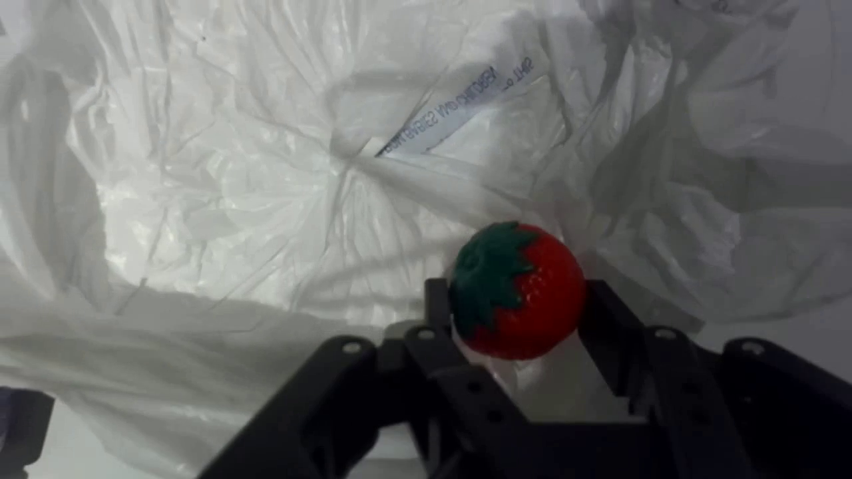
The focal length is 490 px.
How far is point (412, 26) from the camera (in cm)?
19.0
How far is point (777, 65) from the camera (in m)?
0.125
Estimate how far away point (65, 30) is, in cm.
17.7
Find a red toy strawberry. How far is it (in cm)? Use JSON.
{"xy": [522, 299], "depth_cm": 14.7}
